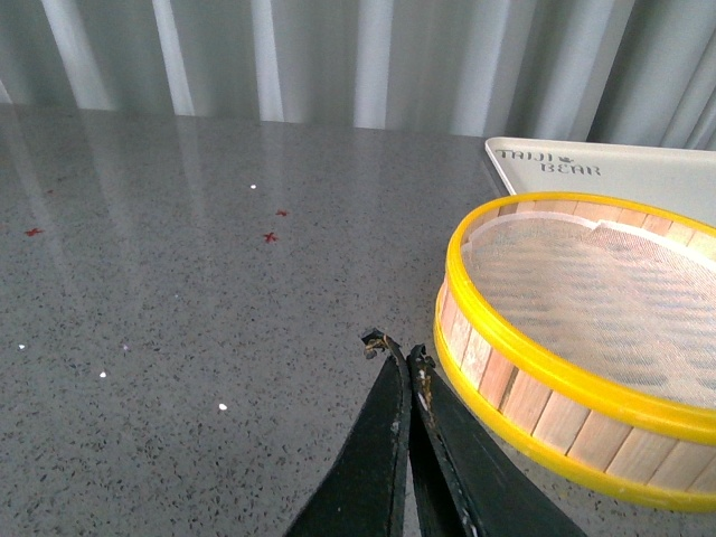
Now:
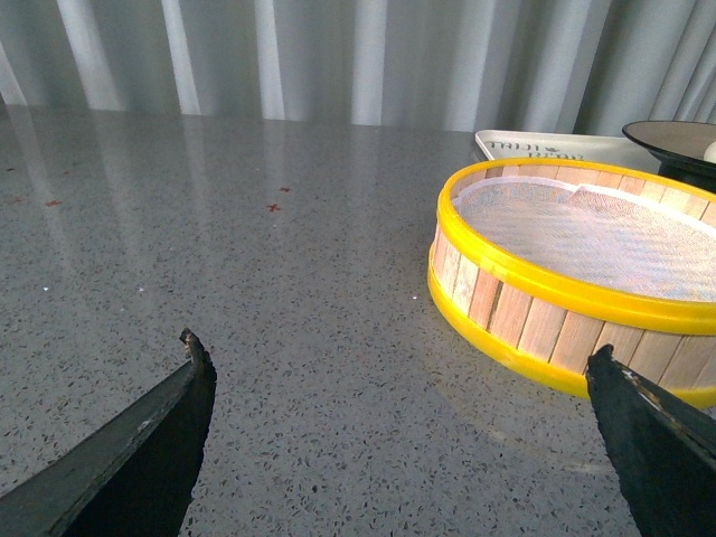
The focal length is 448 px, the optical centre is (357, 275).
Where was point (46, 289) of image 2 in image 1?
[22, 347]
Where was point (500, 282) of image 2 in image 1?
[515, 367]
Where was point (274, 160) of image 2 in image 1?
[272, 175]
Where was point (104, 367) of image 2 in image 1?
[81, 453]
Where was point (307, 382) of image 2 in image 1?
[302, 473]
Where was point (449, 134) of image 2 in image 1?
[457, 140]
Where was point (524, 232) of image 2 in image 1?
[538, 280]
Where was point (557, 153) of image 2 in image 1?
[572, 165]
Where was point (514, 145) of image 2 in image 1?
[525, 155]
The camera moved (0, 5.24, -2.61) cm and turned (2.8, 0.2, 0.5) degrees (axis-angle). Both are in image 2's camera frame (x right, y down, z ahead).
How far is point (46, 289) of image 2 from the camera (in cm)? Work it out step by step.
Match in image 1: (22, 347)
Lens distortion: small
With the camera's turn undone = (22, 347) rotated by (-2.8, -0.2, -0.5) degrees = (17, 373)
Shift in y = 373 - 289 = 84 px
Pixels from centre = 373 - 275 = 98 px
Depth = (focal length · move down - pixels from centre · move ahead) / shift = (448 · 5.24 - 98 · (-2.61)) / 84 = (2347.52 - (-255.78)) / 84 = 2603.3 / 84 = 31.0 cm
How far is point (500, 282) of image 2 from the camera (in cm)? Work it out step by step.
Match in image 1: (515, 367)
Lens distortion: small
With the camera's turn undone = (515, 367) rotated by (-2.8, -0.2, -0.5) degrees = (516, 389)
Shift in y = 389 - 282 = 107 px
Pixels from centre = 389 - 275 = 114 px
Depth = (focal length · move down - pixels from centre · move ahead) / shift = (448 · 5.24 - 114 · (-2.61)) / 107 = (2347.52 - (-297.54)) / 107 = 2645.06 / 107 = 24.7 cm
